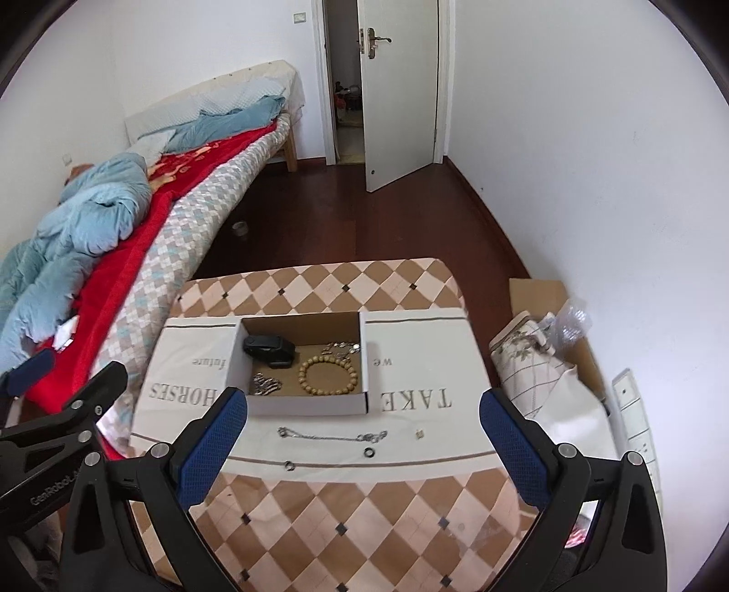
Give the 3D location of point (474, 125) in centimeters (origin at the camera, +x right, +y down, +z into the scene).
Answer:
(67.9, -112.0, 134.8)

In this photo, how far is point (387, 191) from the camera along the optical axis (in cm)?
168.4

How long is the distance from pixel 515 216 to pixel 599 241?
56.4cm

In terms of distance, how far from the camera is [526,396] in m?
0.60

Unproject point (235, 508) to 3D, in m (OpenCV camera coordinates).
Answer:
(-0.163, 0.255, 0.265)

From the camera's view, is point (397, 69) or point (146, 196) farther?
point (397, 69)

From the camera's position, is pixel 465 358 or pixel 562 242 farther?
pixel 562 242

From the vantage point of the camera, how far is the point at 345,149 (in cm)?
231.8

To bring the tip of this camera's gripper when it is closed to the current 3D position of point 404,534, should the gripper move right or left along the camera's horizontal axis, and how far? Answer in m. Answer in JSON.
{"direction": "right", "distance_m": 0.048}

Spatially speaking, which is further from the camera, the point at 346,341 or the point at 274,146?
the point at 274,146

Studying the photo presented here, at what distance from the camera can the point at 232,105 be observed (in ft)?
4.83

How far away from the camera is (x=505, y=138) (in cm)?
103.5

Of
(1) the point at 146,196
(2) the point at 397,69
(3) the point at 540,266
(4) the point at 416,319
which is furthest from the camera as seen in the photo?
(2) the point at 397,69

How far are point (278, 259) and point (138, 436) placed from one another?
1067 millimetres

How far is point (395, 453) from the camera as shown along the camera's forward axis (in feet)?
1.05

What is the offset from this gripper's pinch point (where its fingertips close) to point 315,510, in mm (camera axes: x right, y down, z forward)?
(-57, 205, 142)

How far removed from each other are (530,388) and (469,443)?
40.2cm

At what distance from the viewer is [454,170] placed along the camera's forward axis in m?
1.83

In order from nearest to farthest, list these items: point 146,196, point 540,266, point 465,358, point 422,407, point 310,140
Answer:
point 422,407 → point 465,358 → point 146,196 → point 540,266 → point 310,140

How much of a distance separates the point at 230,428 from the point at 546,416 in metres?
0.71

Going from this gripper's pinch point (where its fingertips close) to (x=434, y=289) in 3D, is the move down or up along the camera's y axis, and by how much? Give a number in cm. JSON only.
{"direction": "up", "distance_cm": 7.2}

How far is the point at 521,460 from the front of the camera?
0.07 m

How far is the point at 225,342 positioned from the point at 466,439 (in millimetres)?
403

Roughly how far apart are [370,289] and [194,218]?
624mm

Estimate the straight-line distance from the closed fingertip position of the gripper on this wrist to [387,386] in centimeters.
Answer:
26.3

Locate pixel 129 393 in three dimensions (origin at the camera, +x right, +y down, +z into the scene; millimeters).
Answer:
(-467, 168, 398)

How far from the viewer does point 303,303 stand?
488 millimetres
